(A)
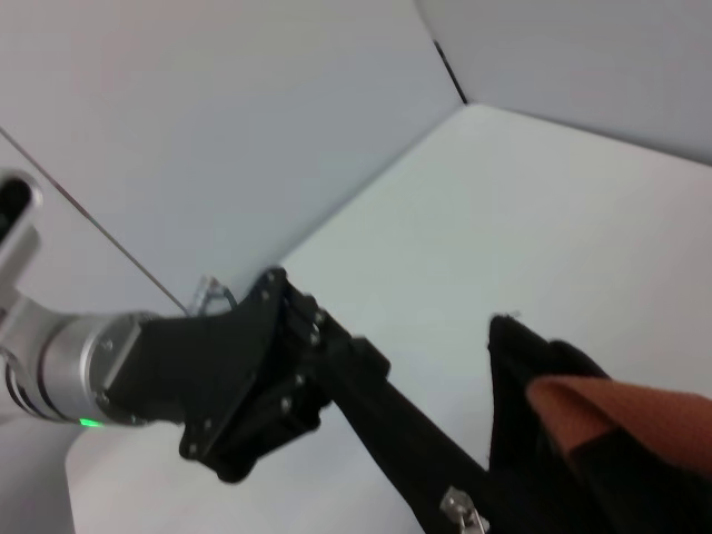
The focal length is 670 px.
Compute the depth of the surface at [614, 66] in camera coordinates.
0.551 m
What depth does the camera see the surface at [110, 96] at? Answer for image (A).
0.627 m
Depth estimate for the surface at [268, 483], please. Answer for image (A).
0.533 m
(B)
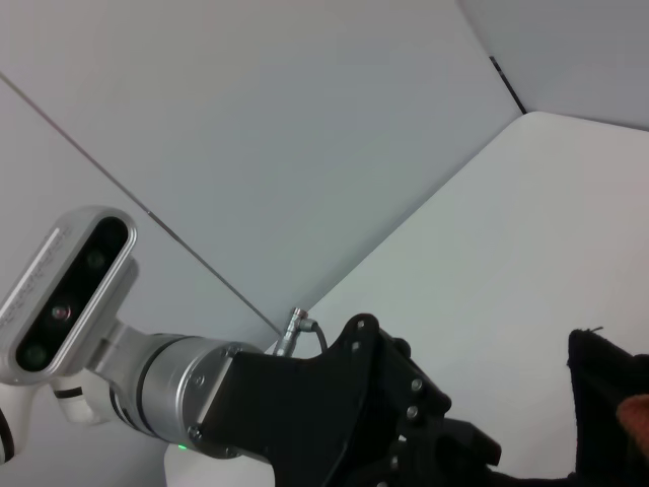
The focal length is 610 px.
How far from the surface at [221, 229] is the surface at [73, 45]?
0.232 m
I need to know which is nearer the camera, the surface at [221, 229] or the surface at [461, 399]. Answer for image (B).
the surface at [461, 399]
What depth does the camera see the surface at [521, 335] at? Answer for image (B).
0.499 m
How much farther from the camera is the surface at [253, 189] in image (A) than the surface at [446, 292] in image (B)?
0.131 m
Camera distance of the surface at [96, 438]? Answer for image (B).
0.714 m
